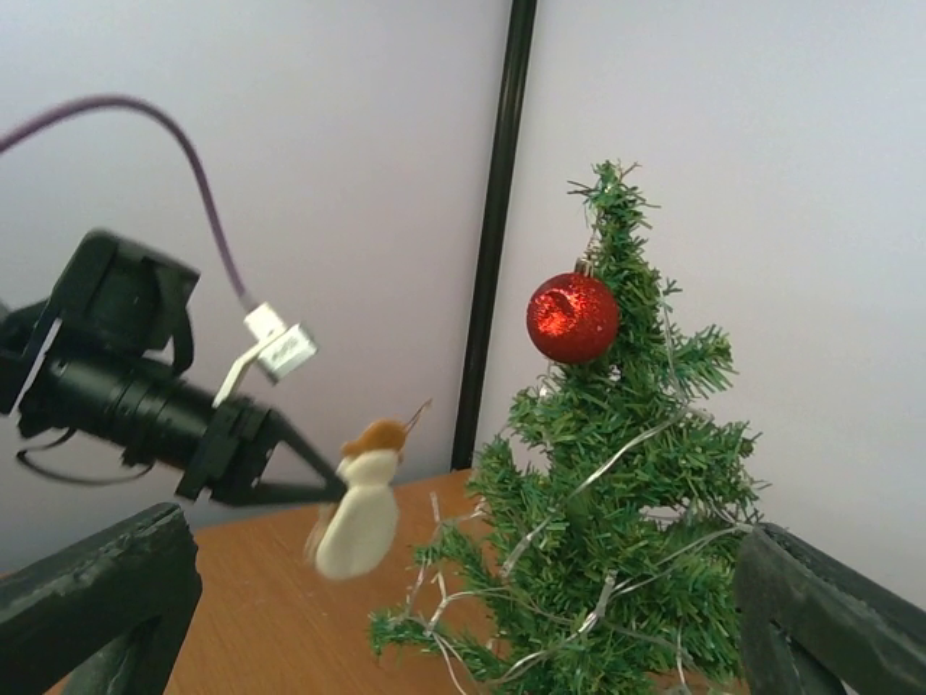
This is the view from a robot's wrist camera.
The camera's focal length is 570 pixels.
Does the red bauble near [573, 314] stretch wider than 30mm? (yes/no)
Yes
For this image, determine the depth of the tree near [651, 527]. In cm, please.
31.2cm
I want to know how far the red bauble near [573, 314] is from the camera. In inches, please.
11.3in
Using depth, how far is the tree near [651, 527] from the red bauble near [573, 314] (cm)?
12.8cm
